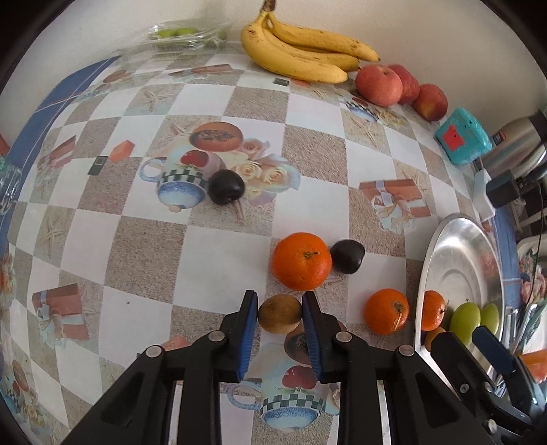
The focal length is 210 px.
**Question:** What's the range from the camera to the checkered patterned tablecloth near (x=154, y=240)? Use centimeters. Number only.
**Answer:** 14.3

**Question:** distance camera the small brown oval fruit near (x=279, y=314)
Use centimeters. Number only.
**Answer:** 11.3

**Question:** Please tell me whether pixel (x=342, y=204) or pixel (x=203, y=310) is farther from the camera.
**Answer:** pixel (x=342, y=204)

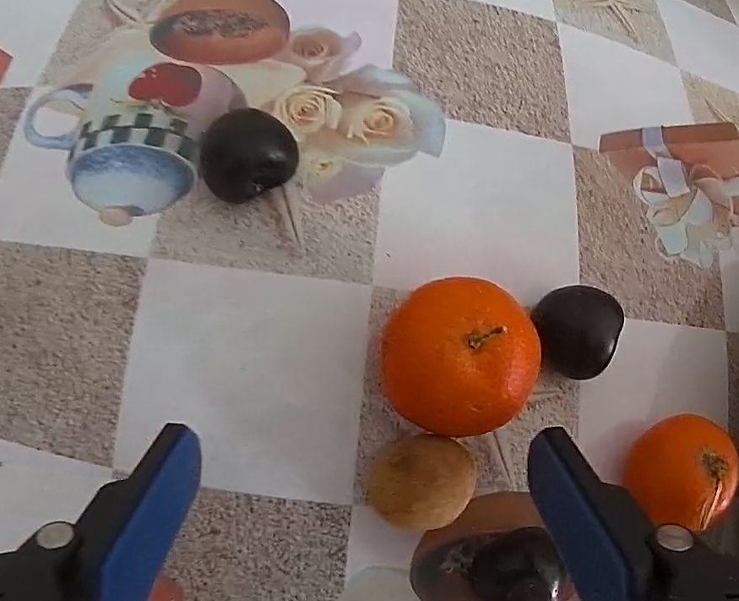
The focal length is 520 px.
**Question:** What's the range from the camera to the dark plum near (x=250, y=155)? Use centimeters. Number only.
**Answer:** 13.3

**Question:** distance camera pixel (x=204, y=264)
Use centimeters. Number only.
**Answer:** 14.2

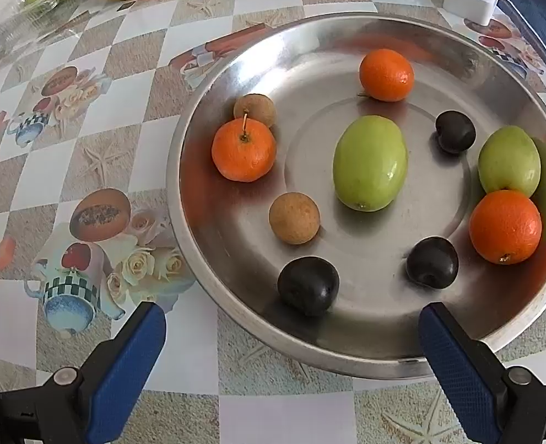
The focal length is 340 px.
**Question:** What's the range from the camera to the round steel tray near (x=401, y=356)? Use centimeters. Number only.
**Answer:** 12.2

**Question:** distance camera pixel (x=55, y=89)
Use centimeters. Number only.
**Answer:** 28.3

